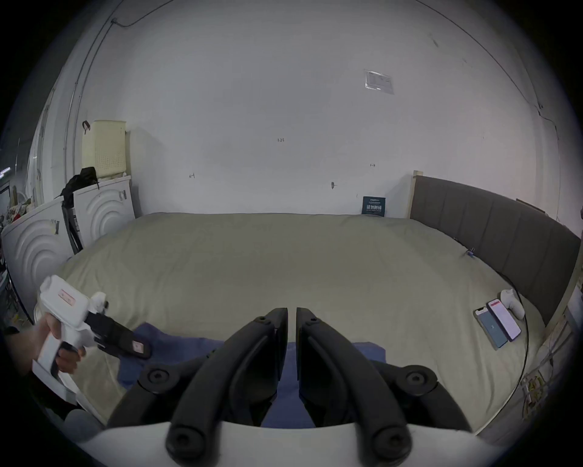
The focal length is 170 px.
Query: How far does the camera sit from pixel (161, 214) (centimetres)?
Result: 105.5 cm.
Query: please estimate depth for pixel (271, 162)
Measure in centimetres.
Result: 102.2 cm.
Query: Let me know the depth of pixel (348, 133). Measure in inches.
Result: 37.0 in.
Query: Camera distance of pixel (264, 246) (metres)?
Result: 0.616 m.
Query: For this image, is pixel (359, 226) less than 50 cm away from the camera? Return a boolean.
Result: False
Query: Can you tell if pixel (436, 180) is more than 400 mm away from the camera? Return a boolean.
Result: True
